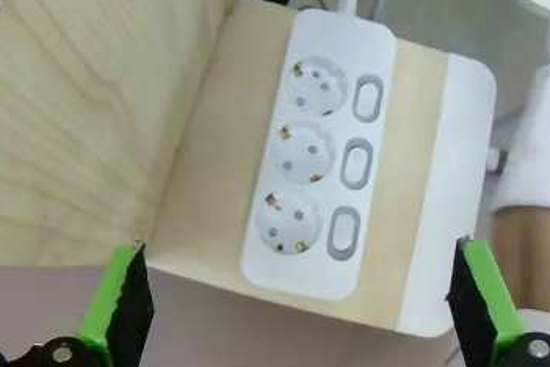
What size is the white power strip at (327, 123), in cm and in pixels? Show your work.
Actual size ≈ 17.4 cm
Endpoints: (294, 292), (349, 16)
Apparent size = √((349 - 294)² + (292 - 16)²) = 281 px
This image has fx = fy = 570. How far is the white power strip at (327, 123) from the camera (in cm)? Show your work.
Distance from the camera = focal length · actual size / apparent size = 570 · 17.4 / 281 = 35.3 cm
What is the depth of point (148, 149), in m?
0.27
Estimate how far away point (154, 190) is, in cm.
32.0
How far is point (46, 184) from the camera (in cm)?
14.8
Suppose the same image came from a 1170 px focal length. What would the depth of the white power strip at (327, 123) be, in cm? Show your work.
Distance from the camera = focal length · actual size / apparent size = 1170 · 17.4 / 281 = 72.4 cm
